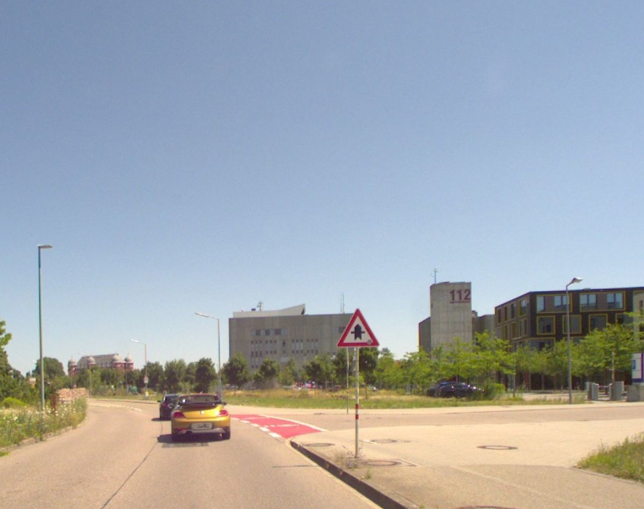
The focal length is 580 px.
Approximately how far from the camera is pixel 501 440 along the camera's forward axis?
14.0 m

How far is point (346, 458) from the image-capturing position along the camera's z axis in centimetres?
1016

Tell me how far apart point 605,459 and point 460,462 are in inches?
81.4

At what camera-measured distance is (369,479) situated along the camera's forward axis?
8.20 meters

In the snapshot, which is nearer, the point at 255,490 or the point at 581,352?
the point at 255,490

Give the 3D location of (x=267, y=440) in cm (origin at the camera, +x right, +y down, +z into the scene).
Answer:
(-150, 502, 1553)

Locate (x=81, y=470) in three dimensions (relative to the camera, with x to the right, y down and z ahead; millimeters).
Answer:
(-4624, 3982, 9974)

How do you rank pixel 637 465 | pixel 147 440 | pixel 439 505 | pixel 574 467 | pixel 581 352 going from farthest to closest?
pixel 581 352 > pixel 147 440 > pixel 574 467 > pixel 637 465 > pixel 439 505

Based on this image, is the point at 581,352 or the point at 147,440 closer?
the point at 147,440

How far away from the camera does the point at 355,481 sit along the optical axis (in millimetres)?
8619

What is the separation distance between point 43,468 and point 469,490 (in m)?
8.13

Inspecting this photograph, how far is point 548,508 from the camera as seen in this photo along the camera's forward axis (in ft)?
21.3

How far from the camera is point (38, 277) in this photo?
24.2 meters

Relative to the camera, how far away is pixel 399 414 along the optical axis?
2934 centimetres

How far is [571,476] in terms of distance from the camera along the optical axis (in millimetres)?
8604

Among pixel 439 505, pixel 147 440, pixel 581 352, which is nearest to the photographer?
pixel 439 505

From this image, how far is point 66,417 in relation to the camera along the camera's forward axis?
23157mm

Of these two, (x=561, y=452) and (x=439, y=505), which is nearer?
(x=439, y=505)

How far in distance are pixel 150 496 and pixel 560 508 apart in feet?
16.3

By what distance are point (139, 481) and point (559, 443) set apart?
914 centimetres

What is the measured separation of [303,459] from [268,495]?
12.7 feet

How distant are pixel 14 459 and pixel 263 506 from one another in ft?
27.7

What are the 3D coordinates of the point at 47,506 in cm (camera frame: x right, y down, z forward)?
(-349, 310, 642)
